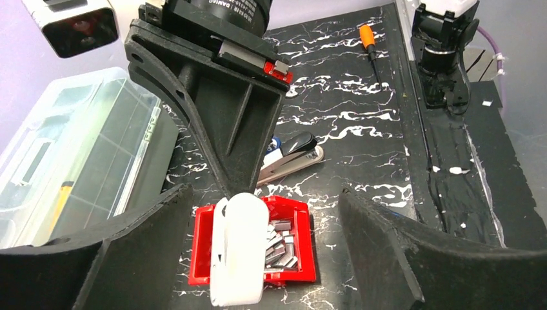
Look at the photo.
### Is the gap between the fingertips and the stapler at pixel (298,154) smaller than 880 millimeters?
yes

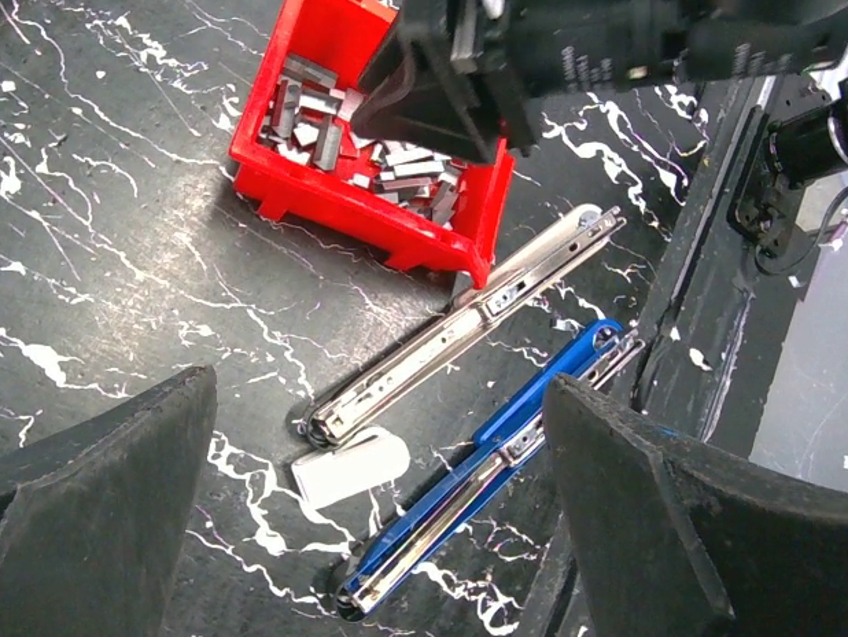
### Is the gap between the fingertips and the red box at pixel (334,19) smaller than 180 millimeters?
no

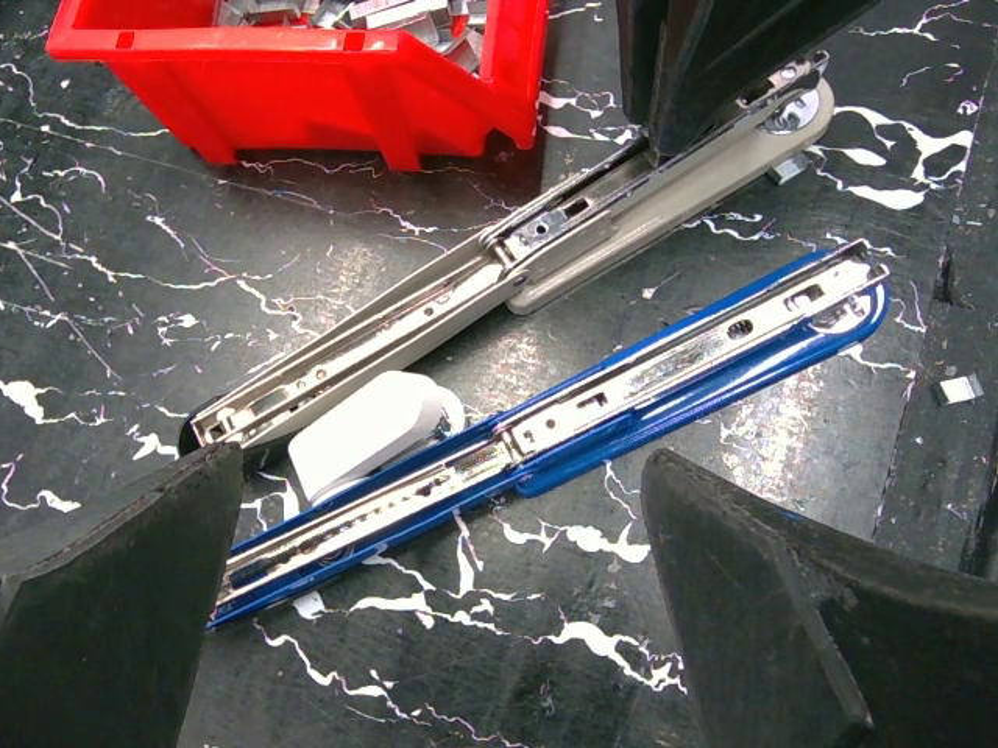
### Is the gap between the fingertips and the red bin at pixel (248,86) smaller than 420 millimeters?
yes

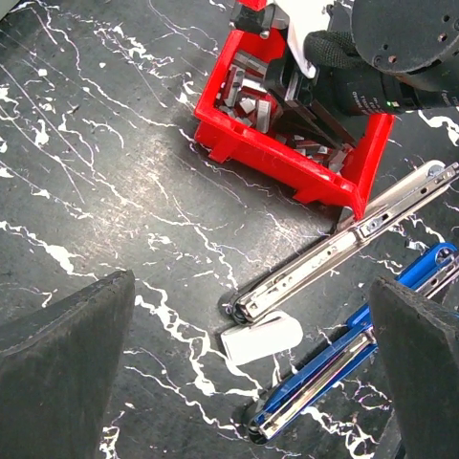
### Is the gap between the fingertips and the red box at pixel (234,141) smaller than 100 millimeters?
no

